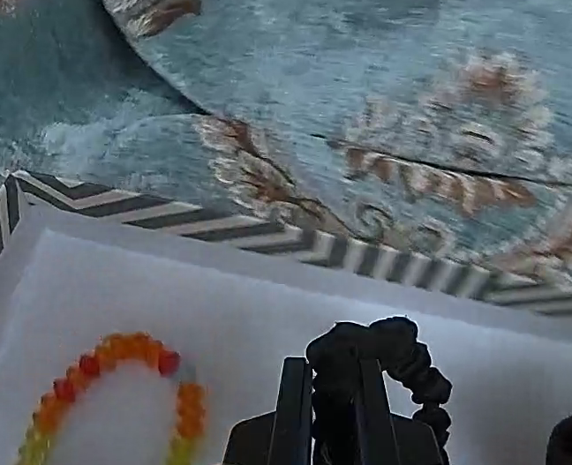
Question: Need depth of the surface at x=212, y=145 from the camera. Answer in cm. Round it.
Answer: 22cm

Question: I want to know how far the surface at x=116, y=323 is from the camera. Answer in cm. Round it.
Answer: 19cm

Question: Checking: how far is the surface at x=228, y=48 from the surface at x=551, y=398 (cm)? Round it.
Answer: 20cm

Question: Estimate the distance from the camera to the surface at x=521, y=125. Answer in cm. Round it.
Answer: 21cm

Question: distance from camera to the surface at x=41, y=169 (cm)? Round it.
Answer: 22cm

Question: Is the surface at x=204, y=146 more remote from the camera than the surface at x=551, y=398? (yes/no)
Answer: yes

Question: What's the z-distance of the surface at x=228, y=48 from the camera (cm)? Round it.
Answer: 22cm

